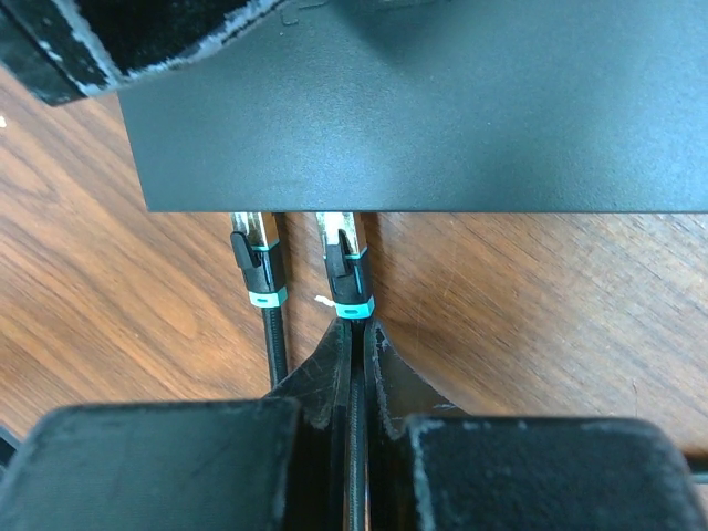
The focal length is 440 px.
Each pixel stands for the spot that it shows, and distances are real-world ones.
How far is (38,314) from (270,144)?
0.18 metres

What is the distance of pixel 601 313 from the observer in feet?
0.41

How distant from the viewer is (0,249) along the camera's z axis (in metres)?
0.20

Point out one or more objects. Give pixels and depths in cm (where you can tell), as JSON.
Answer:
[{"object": "table", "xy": [531, 299], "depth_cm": 12.9}, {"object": "plug", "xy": [345, 260], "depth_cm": 12.7}, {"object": "cable", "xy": [355, 420]}]

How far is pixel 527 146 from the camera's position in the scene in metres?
0.09

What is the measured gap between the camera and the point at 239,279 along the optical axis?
0.534 feet

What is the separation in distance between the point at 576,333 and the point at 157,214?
0.495 feet

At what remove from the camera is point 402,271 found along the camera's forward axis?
0.14m

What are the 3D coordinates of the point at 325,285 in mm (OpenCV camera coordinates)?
(-13, 5, 151)

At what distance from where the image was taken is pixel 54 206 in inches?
7.08

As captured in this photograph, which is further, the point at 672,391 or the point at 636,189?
the point at 672,391

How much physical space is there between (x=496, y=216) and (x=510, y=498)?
103 millimetres

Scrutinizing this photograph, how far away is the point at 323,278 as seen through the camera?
15.0 centimetres

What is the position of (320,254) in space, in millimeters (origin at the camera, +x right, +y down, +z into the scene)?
(-14, -6, 147)

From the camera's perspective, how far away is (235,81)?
0.11 metres

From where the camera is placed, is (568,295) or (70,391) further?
(70,391)

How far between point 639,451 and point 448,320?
11.0 cm
